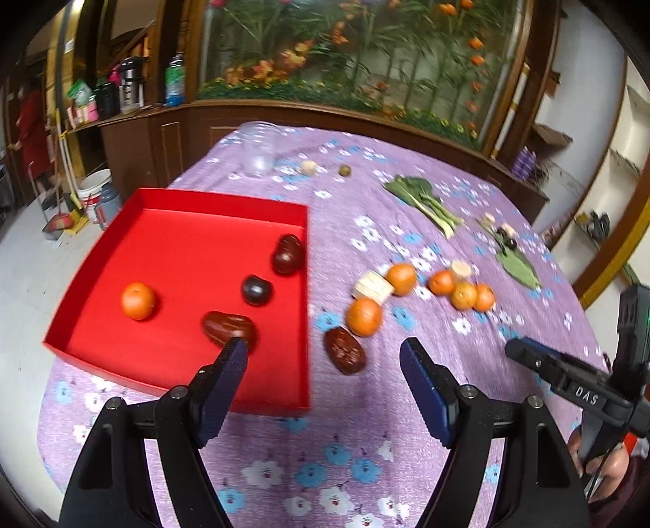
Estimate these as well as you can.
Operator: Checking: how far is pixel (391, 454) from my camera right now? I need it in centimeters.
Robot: 15.2
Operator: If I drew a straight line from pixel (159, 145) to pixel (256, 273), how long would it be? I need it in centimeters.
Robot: 138.4
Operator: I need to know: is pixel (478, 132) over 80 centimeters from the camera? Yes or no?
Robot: yes
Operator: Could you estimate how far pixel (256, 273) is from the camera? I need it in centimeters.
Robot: 25.1
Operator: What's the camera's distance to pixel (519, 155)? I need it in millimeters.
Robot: 1104
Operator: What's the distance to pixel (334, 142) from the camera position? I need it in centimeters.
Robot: 58.3
